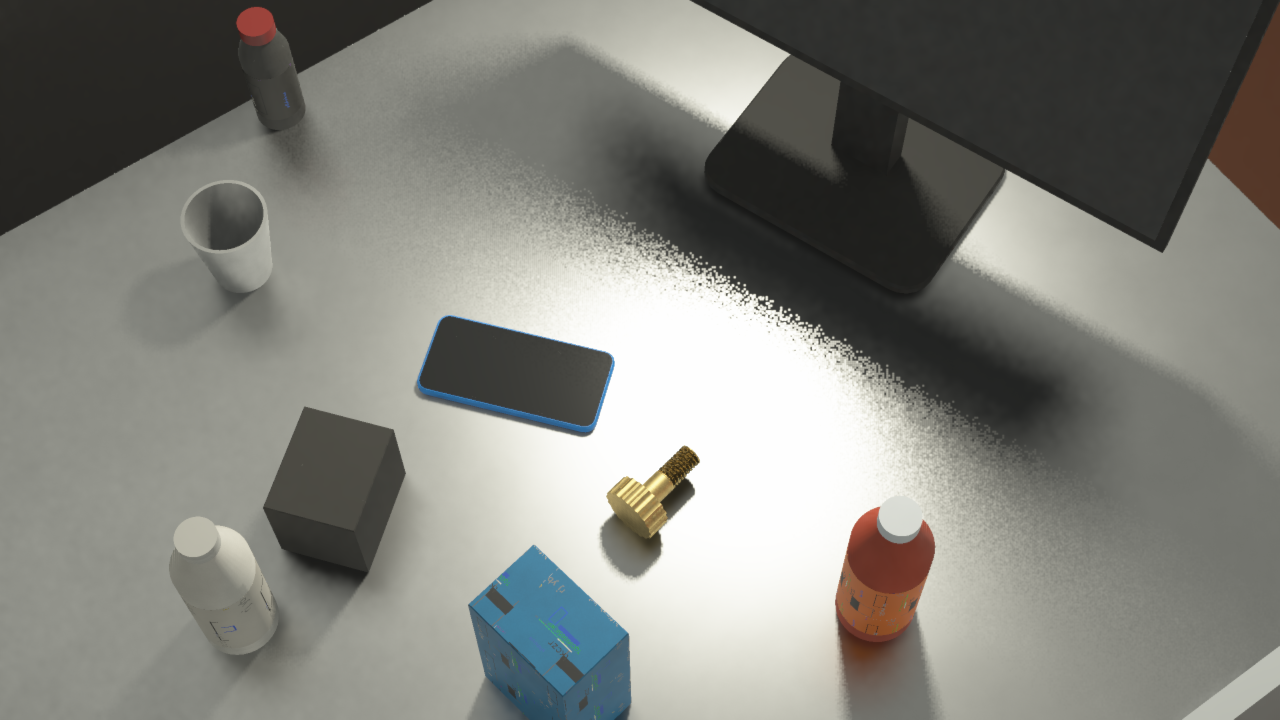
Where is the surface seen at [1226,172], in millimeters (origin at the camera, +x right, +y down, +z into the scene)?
(785, -251, 2544)

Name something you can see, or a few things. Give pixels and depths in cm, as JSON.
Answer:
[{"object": "bottle", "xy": [223, 586], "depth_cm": 133.0}, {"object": "cup", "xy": [230, 227], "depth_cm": 157.8}]

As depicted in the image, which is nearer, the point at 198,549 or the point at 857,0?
the point at 198,549

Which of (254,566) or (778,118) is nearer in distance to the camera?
(254,566)

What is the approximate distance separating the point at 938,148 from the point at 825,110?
0.103m

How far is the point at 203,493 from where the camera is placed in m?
1.496

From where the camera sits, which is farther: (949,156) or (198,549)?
(949,156)

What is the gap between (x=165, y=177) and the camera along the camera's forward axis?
1634mm

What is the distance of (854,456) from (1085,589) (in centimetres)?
20.4

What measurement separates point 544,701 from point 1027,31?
58.2 centimetres

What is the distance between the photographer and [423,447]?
151.3 cm

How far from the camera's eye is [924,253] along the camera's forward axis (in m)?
1.582

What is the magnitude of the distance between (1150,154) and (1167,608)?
347 mm

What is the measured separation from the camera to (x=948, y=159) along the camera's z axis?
1.626 m

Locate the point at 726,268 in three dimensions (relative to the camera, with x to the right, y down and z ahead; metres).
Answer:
(0.072, -0.076, 1.588)

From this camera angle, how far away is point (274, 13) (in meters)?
1.871

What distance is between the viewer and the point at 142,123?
187.7 centimetres

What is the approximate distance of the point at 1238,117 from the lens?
258.5cm
